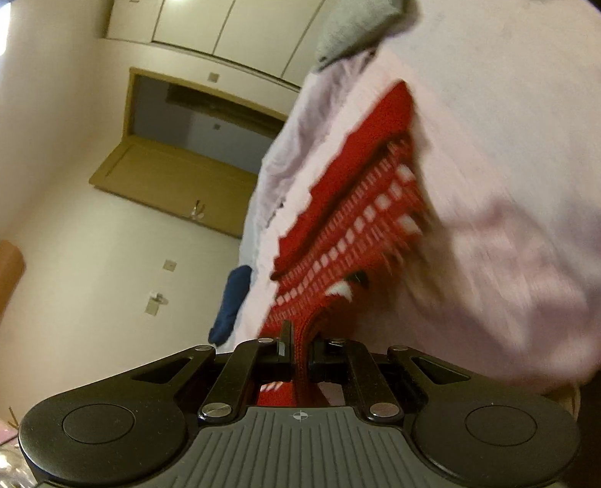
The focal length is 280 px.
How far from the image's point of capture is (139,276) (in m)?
1.895

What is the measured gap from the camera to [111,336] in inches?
62.26

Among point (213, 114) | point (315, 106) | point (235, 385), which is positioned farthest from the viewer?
point (213, 114)

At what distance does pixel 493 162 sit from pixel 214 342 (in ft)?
3.535

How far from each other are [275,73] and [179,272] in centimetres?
174.9

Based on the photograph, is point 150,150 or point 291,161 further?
point 150,150

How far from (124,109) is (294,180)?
2404 millimetres

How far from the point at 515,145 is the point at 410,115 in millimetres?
225

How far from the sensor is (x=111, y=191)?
2.063 m

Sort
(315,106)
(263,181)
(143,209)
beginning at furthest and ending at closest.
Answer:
1. (143,209)
2. (263,181)
3. (315,106)

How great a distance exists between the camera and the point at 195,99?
2917 mm

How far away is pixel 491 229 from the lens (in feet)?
0.651

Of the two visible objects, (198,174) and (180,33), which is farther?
(198,174)

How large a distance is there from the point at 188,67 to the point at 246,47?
1.680 feet

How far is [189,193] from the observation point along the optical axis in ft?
7.613

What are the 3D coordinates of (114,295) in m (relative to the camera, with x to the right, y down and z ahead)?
(-1.354, 0.355, 1.735)

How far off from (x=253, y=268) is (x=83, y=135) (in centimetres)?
261.3

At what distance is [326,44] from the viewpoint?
68.1 centimetres

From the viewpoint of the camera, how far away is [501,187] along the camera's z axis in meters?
0.197

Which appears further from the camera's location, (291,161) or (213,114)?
(213,114)

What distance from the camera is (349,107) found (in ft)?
2.280

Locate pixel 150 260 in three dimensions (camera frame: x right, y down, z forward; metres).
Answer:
(-1.158, 0.119, 1.994)

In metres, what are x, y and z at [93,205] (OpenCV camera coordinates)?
(-1.770, -0.360, 1.966)
